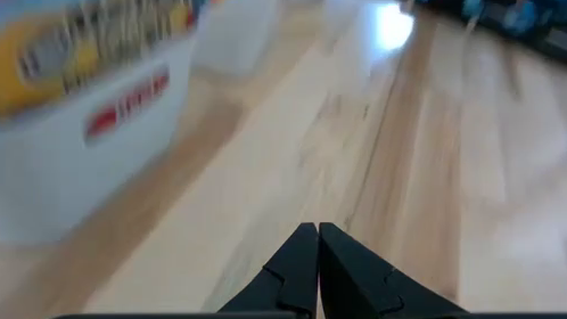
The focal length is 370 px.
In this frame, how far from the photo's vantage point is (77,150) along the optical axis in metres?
0.151

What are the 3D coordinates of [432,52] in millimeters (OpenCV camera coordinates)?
(193, -138, 485)

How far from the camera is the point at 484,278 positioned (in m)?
0.231

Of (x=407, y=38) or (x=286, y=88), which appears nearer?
(x=286, y=88)

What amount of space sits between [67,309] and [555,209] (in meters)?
0.359

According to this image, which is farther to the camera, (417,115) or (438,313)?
(417,115)

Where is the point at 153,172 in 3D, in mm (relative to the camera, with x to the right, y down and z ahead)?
(-76, 8, 216)

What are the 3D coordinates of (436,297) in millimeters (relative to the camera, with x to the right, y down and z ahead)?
(26, 24, 62)

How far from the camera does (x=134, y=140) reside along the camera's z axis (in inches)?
7.55

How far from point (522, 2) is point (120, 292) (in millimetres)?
751

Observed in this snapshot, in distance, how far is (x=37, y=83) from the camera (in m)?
0.117

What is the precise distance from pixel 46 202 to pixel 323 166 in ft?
0.558

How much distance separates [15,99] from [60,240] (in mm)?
85

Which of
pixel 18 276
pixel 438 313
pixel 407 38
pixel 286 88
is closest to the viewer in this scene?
pixel 438 313

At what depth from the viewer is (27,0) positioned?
0.340ft

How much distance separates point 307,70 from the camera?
1.178ft

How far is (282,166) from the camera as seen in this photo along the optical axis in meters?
0.251

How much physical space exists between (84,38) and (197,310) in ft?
0.395

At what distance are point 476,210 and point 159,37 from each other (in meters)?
0.249

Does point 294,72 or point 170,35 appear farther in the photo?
point 294,72

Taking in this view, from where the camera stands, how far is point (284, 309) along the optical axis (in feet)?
0.192

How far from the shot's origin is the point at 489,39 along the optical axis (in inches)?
23.75

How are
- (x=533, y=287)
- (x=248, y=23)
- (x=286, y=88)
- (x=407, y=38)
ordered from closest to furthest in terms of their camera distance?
1. (x=533, y=287)
2. (x=248, y=23)
3. (x=286, y=88)
4. (x=407, y=38)
